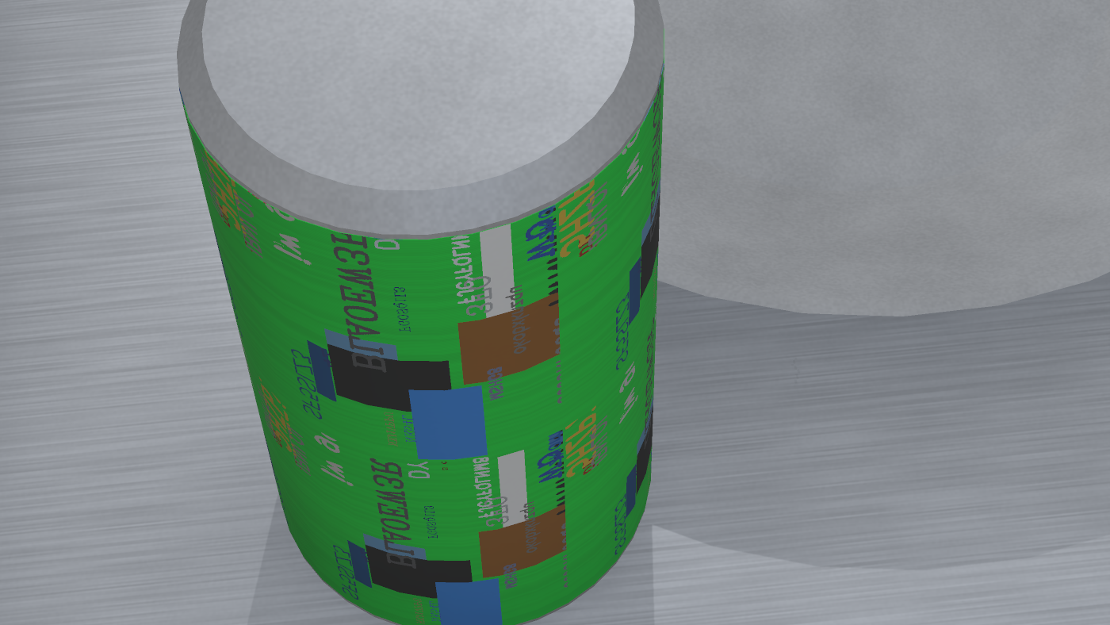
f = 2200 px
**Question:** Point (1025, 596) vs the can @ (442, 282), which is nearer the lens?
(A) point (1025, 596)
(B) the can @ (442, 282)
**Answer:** (B) the can @ (442, 282)

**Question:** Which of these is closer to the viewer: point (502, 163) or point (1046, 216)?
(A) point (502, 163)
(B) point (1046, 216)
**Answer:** (A) point (502, 163)

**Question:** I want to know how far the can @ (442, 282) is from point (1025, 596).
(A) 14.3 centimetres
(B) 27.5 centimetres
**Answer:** (A) 14.3 centimetres

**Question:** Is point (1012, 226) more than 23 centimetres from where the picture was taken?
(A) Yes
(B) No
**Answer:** (A) Yes

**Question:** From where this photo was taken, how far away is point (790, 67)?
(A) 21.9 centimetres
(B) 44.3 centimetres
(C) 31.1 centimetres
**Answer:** (B) 44.3 centimetres

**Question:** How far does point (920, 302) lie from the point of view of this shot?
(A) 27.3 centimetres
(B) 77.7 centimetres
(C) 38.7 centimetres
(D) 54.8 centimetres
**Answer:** (C) 38.7 centimetres

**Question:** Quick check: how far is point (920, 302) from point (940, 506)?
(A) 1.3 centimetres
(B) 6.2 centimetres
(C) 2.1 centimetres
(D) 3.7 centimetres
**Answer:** (D) 3.7 centimetres

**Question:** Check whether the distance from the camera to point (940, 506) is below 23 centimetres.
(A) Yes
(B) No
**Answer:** (B) No

